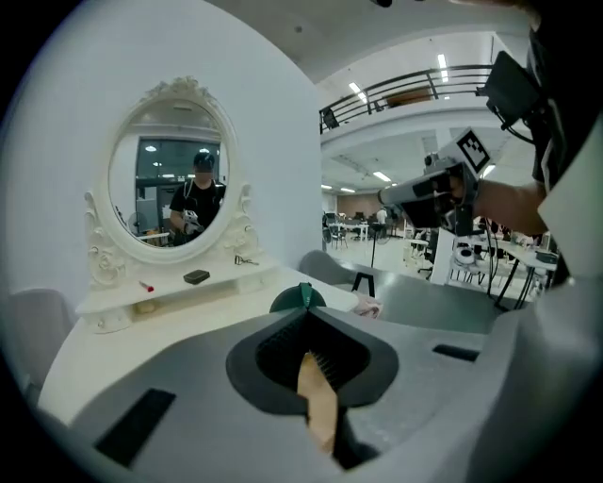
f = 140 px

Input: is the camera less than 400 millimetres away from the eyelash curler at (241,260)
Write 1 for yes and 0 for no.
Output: 0
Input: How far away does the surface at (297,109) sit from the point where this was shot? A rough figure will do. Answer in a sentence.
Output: It's 688 millimetres away.
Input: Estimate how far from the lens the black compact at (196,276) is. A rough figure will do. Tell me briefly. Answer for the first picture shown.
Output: Estimated at 370 millimetres.
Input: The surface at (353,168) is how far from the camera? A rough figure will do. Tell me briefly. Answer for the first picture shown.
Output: Estimated at 4052 millimetres.
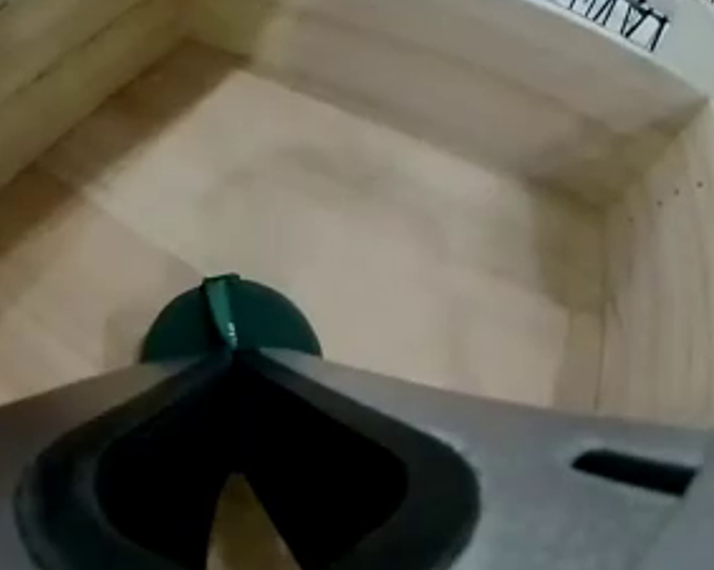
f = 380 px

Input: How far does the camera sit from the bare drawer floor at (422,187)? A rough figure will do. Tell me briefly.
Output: Roughly 171 millimetres from the viewpoint.
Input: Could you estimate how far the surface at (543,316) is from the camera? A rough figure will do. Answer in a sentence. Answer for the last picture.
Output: It's 162 millimetres away.
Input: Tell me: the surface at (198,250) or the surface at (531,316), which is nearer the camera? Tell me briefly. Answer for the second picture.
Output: the surface at (198,250)
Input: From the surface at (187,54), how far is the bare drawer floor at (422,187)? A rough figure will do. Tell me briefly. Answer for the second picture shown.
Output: About 147 millimetres.
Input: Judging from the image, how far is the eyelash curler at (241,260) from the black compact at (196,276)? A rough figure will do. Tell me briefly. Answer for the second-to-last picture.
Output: Roughly 192 millimetres.
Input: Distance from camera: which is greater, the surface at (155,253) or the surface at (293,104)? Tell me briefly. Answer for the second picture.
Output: the surface at (293,104)
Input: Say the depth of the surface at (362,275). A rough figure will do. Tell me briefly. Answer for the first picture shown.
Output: Close to 938 millimetres.
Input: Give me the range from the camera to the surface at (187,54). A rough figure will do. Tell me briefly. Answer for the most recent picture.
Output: About 170 millimetres.
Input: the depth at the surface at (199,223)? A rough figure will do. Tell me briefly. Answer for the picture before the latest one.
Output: Depth: 461 millimetres.
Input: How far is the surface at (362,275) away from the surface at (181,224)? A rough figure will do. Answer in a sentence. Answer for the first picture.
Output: They're about 1042 millimetres apart.
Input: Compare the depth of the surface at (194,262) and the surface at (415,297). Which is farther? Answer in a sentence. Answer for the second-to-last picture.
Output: The surface at (415,297), it's more distant.
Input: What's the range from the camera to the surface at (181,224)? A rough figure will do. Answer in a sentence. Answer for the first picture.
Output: The depth is 418 millimetres.
